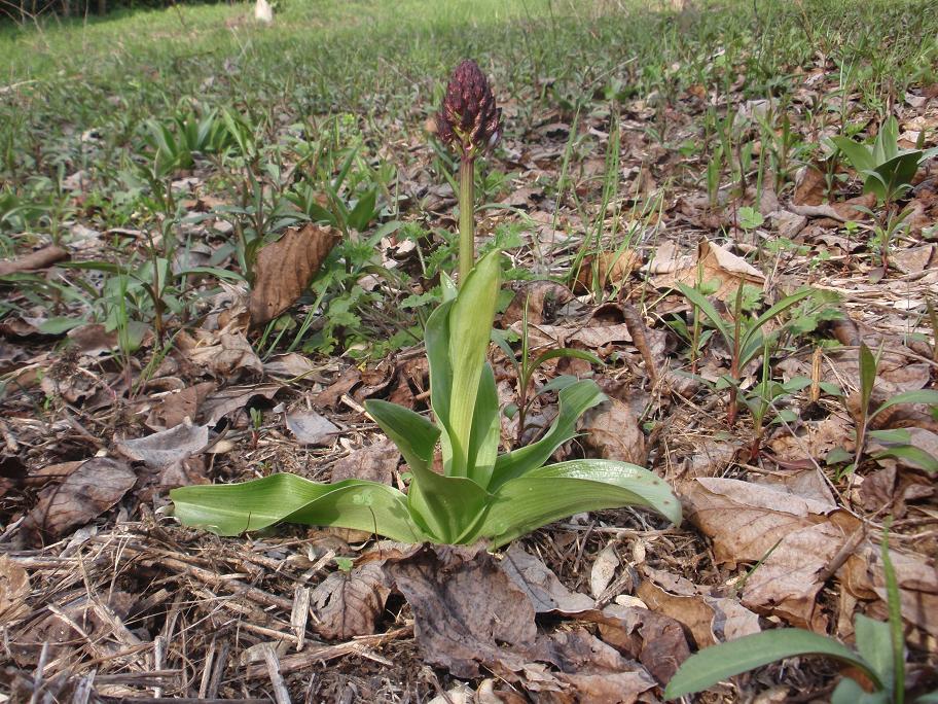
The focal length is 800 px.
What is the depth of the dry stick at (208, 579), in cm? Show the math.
Edges: (129, 546), (291, 604)
Real span ≈ 10.8 cm
Apparent span = √((291 − 129)² + (604 − 546)²) = 172 px
Distance = focal length × real span / apparent span = 800 × 10.8 / 172 = 50.2 cm
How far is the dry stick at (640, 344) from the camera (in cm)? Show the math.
Edges: (627, 303), (657, 386)
Real span ≈ 7.4 cm
Apparent span = √((657 − 627)² + (386 − 303)²) = 88 px
Distance = focal length × real span / apparent span = 800 × 7.4 / 88 = 67.3 cm
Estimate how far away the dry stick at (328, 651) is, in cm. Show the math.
Edges: (244, 674), (412, 632)
Real span ≈ 9.9 cm
Apparent span = √((412 − 244)² + (674 − 632)²) = 173 px
Distance = focal length × real span / apparent span = 800 × 9.9 / 173 = 45.8 cm
